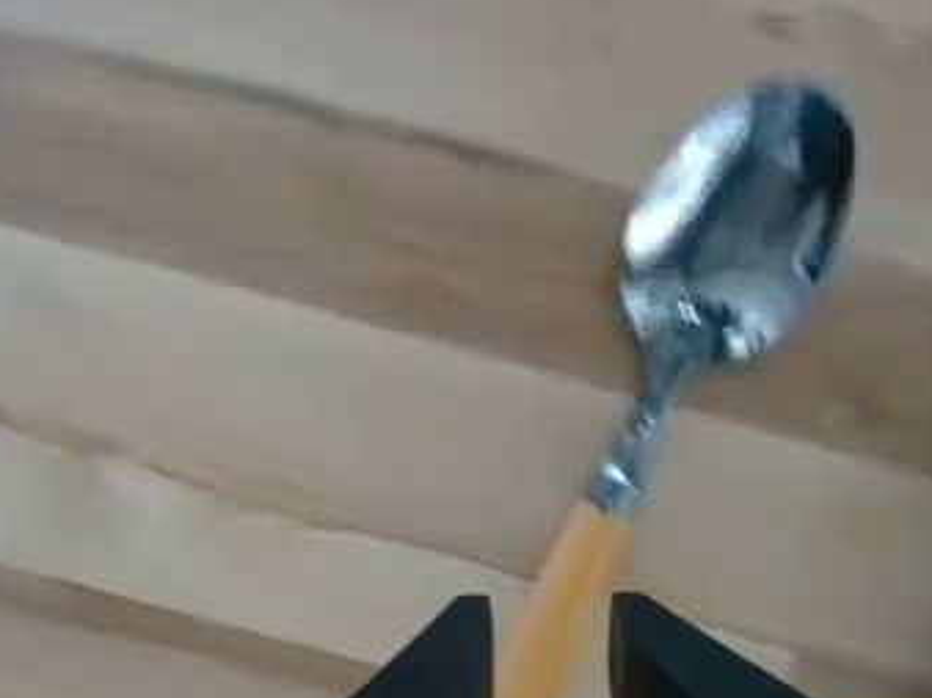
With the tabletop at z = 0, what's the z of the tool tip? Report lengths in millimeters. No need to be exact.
The tips are 109 mm up.

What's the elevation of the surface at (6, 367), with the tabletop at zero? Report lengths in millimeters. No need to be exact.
It's 0 mm up.

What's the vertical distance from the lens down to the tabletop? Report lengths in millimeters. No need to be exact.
The camera is at 205 mm.

